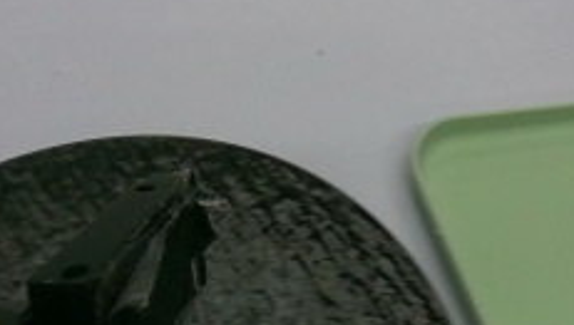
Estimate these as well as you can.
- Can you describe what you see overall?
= A dark, round, plate-like object with a mottled surface is at the lower left, with a black gripper in front of it. A light green tray with a raised rim is partly in view on the right. Both rest on a plain pale surface.
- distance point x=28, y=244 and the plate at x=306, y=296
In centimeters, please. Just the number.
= 9.9
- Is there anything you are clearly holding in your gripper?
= No, nothing clearly visible
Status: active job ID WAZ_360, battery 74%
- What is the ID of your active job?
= The active job ID is WAZ_360.
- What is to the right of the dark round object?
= A green tray with rounded corners
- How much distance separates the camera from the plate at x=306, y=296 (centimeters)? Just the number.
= 20.0
